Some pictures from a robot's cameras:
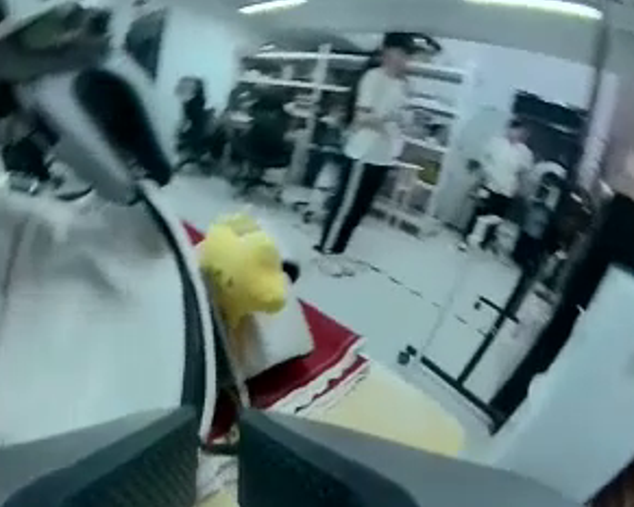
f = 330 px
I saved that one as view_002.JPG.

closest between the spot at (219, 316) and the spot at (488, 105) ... The spot at (219, 316).
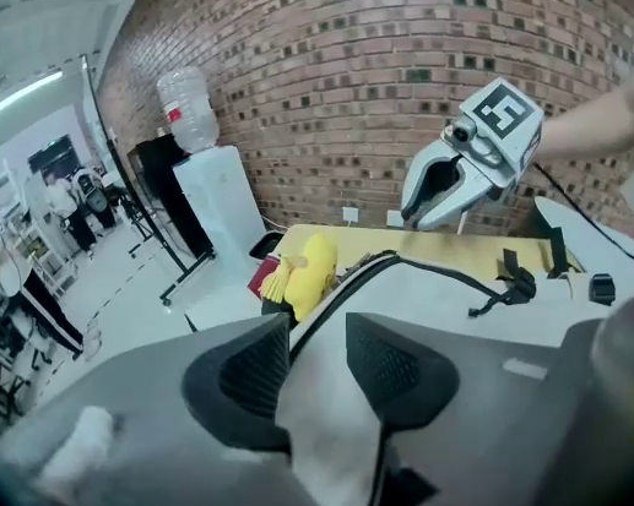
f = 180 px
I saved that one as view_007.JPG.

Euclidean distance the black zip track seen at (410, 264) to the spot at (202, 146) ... 107.2 centimetres.
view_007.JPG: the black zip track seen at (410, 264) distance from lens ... 23.0 centimetres.
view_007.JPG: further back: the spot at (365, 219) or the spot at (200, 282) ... The spot at (200, 282).
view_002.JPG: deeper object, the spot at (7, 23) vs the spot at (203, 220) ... The spot at (203, 220).
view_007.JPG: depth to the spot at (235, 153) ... 86.7 centimetres.
